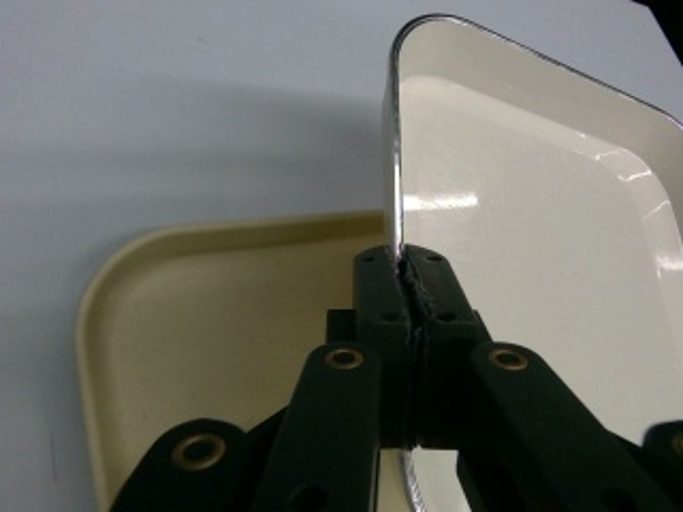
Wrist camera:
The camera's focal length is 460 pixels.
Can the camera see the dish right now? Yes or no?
Yes

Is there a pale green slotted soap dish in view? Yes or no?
No

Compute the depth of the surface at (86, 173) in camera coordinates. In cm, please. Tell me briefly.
Roughly 16.7 centimeters from the viewpoint.

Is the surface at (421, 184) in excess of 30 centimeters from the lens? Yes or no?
No

